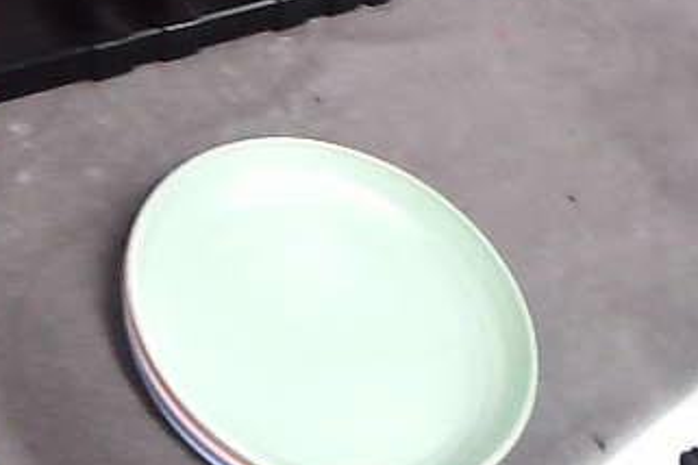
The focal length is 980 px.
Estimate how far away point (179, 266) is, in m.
0.469
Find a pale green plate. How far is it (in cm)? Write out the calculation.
Pixel: (327, 311)
Edges: (145, 207), (519, 432)
Size in the image = √((519 - 145)² + (432 - 207)²) = 436 px
True size ≈ 20.5 cm
Distance = focal length · true size / size in the image = 980 · 20.5 / 436 = 46.1 cm
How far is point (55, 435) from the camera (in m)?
0.424
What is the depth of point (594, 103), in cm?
66.0
